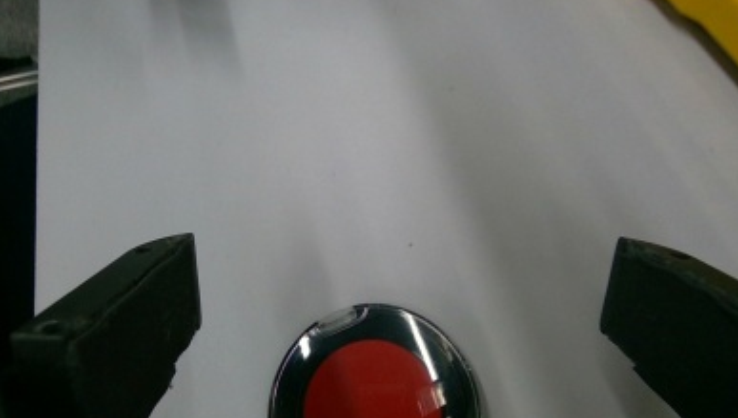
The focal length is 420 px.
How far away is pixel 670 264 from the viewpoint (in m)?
0.075

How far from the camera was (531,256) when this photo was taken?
147mm

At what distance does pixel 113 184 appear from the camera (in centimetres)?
15.8

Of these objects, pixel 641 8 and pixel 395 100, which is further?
pixel 641 8

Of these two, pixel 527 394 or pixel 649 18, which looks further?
pixel 649 18

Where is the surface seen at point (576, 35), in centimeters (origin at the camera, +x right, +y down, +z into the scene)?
(9.4, -7.9, 19.1)

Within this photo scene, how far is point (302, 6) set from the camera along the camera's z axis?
199 millimetres

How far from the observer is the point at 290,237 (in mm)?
149

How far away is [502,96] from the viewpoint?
17.6 centimetres

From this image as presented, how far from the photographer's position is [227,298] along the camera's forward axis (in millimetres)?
140

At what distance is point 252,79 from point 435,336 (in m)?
0.131

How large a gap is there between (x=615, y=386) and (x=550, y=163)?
81mm

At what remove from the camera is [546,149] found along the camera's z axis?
16.5cm

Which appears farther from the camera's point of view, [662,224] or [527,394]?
[662,224]

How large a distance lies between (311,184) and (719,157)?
0.521 feet

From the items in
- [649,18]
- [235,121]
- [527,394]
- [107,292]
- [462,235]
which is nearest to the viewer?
[107,292]

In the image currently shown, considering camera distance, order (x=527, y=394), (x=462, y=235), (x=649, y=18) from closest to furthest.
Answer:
(x=527, y=394)
(x=462, y=235)
(x=649, y=18)

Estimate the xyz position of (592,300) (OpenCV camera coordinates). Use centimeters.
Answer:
(7.5, 3.1, 14.0)

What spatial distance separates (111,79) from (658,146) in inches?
9.11

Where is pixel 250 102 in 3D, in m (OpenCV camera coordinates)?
(-0.050, -0.045, 0.175)

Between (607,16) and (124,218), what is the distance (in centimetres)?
22.7

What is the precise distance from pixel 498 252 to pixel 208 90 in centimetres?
13.6

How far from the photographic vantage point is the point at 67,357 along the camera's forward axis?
51mm
